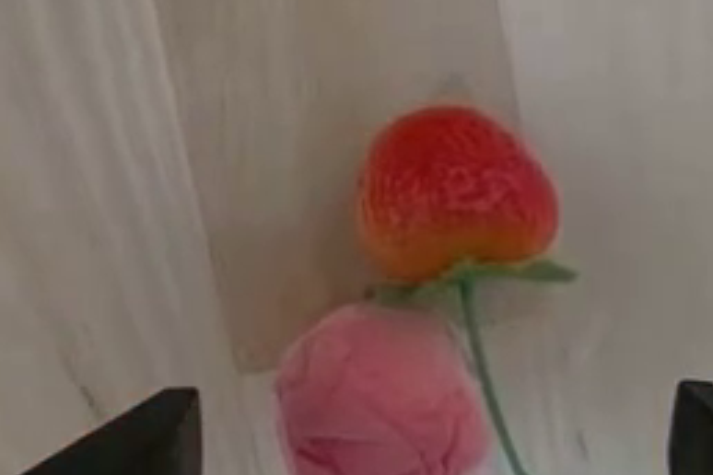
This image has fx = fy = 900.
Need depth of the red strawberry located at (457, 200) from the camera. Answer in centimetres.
~11.5 centimetres
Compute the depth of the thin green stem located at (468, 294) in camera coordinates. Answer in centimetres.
~12.8 centimetres
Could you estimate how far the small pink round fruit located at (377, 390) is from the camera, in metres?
~0.115 metres
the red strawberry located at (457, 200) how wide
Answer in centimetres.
~2.5 centimetres
